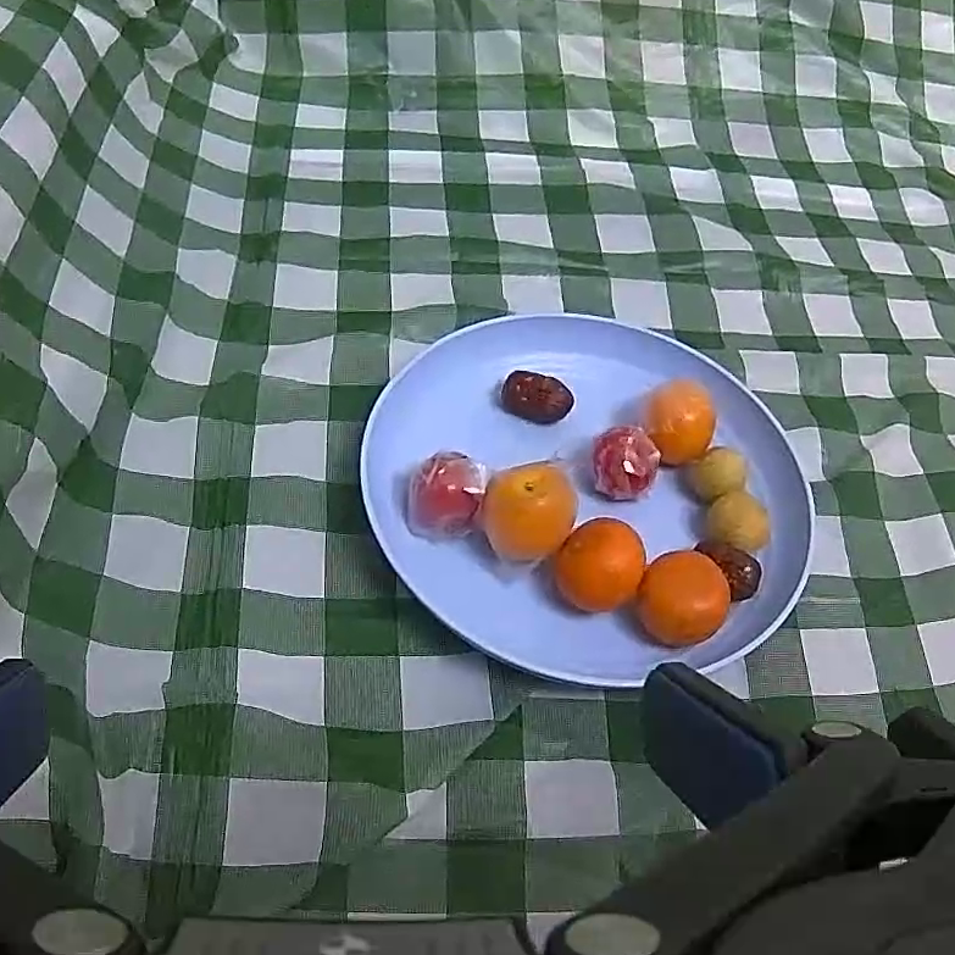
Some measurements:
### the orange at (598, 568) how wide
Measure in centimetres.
3.4 cm

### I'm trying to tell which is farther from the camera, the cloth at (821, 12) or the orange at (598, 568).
the cloth

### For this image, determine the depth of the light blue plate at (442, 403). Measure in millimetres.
416 mm

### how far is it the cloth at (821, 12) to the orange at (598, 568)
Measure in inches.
19.9 in

